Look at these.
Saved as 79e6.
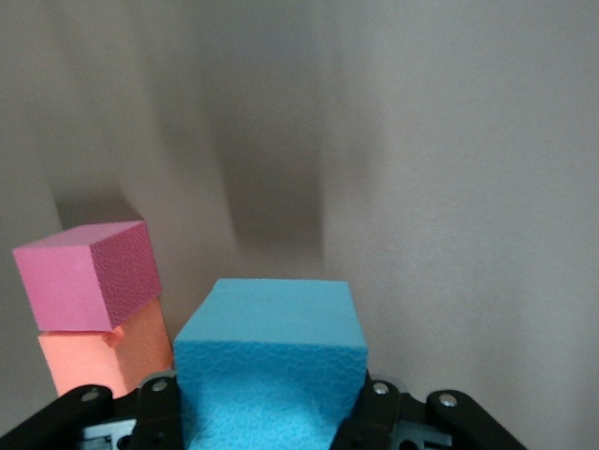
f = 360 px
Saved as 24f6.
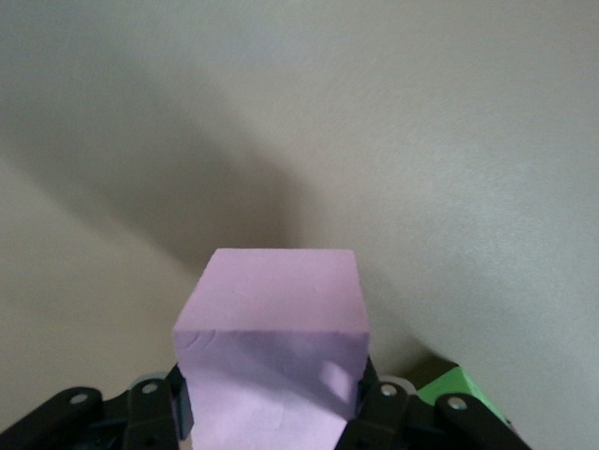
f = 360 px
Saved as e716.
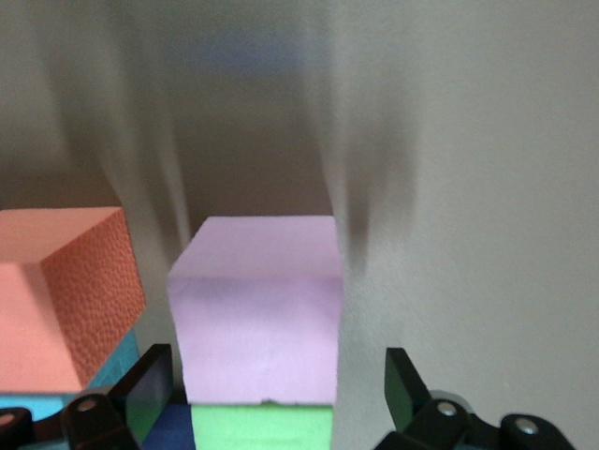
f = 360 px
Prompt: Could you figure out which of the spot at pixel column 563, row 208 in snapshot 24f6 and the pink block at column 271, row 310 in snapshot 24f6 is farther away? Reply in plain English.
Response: My answer is the spot at pixel column 563, row 208 in snapshot 24f6.

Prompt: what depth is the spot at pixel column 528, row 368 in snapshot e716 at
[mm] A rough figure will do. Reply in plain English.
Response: Roughly 213 mm.

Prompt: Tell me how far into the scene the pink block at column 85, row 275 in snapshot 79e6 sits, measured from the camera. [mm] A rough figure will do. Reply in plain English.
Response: Close to 227 mm.

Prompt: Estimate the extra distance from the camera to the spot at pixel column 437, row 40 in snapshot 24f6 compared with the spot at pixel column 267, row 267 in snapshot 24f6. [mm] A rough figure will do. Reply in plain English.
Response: It's 36 mm farther away.

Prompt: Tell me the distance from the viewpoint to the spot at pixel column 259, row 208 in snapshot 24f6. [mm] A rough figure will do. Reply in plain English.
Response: Somewhere near 219 mm.

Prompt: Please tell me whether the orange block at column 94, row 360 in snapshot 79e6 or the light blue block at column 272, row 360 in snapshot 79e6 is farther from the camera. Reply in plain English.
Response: The orange block, it's more distant.

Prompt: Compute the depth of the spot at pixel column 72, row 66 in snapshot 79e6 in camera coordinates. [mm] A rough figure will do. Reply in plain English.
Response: Estimated at 250 mm.

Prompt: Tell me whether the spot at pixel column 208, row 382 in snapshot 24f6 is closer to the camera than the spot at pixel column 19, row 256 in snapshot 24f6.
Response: yes

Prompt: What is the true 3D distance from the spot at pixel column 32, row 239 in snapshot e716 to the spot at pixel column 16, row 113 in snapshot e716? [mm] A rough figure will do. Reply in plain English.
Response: Just about 62 mm.

